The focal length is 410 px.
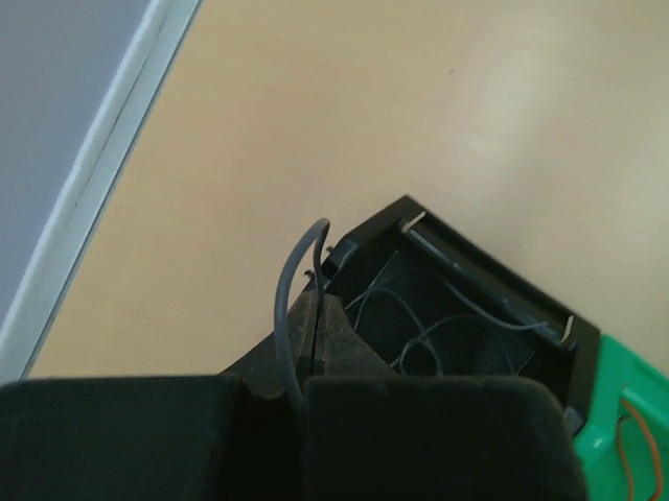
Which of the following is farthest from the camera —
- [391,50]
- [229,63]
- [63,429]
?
[229,63]

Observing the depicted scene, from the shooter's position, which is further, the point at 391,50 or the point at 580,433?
the point at 391,50

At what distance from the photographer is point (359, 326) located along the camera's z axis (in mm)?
249

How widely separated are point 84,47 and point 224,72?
10.2 centimetres

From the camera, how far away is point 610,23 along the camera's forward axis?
0.24 m

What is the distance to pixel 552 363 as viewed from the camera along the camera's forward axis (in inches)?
7.60

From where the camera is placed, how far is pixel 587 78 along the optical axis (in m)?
0.24

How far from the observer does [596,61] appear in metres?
0.24

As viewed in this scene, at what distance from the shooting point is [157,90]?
11.93 inches

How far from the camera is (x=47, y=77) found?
276 mm

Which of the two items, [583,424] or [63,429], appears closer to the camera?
[63,429]

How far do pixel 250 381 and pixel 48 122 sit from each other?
0.31 m

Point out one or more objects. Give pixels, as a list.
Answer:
- grey strand [282,302]

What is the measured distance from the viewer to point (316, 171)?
0.880 ft

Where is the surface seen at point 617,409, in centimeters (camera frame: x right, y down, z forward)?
(11.4, 6.3, 16.5)

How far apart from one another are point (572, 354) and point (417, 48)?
203mm

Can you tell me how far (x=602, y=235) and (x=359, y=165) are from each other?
148mm

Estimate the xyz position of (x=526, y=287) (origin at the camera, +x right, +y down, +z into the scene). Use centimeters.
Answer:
(9.3, 1.5, 20.0)
